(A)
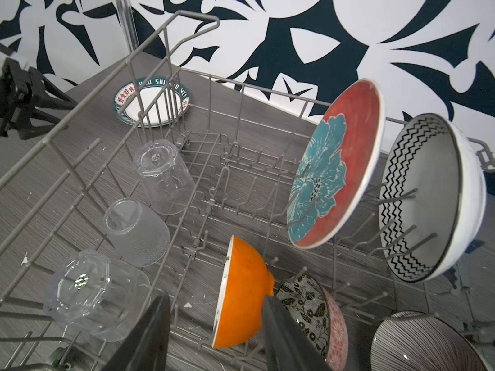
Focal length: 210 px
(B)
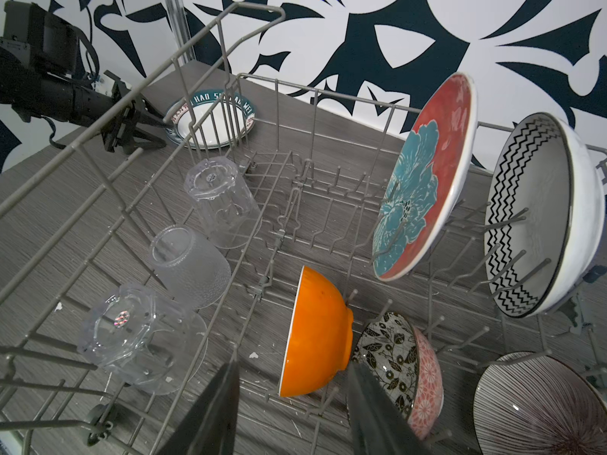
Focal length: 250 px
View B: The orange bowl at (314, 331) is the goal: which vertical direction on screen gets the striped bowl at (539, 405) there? up
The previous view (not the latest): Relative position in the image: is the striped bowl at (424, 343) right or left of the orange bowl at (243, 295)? right
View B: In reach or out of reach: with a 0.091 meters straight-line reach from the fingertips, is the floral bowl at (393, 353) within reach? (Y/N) N
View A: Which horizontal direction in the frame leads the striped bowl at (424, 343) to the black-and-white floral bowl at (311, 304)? left
